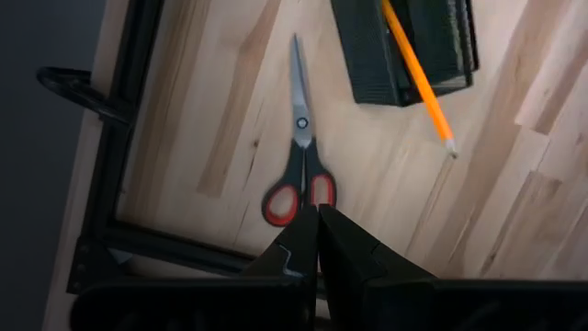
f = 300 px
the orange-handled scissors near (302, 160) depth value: 294 mm
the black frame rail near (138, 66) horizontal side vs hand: left
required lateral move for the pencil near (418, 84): right
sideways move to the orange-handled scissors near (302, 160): left: 4 mm
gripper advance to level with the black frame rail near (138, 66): 165 mm
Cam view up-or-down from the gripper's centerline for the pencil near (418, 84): up
